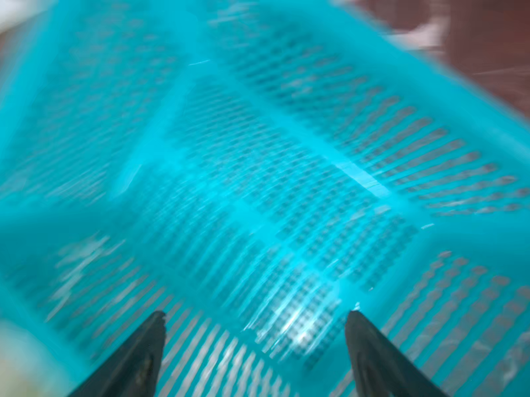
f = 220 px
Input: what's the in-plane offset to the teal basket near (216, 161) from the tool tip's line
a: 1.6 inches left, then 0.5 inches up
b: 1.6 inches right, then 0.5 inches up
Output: a
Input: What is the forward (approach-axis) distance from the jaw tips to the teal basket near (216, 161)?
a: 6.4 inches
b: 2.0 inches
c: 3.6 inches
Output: a
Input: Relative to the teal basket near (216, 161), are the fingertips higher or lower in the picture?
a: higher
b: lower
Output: b
